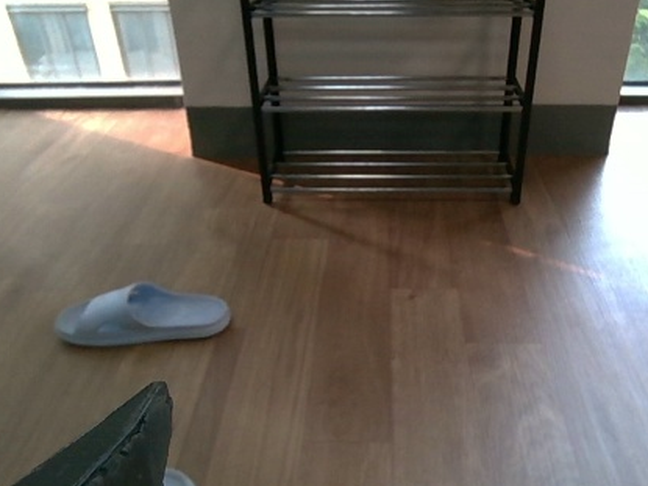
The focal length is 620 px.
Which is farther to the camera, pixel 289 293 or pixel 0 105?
pixel 0 105

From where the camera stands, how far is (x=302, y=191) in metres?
1.273

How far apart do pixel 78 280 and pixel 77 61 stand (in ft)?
3.052

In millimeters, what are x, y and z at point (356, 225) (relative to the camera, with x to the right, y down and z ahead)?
(62, -31, 1160)

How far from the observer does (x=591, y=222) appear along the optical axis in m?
1.136

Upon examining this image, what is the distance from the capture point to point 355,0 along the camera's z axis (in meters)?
1.194

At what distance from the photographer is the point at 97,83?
1.770 metres

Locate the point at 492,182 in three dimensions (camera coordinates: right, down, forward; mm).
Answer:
(348, -125, 1263)

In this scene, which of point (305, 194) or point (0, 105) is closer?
point (305, 194)

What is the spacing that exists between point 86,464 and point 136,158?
145.9 cm

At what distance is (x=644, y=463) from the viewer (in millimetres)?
662

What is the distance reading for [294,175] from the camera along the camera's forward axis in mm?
1315

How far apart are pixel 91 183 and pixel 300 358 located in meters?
0.741

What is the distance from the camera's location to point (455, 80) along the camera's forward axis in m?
1.310

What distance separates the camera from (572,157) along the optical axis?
1394mm

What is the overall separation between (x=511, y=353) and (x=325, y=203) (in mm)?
535

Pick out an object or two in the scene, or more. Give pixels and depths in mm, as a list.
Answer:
- shoe rack (388, 2): 1185 mm

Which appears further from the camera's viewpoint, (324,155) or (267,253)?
(324,155)
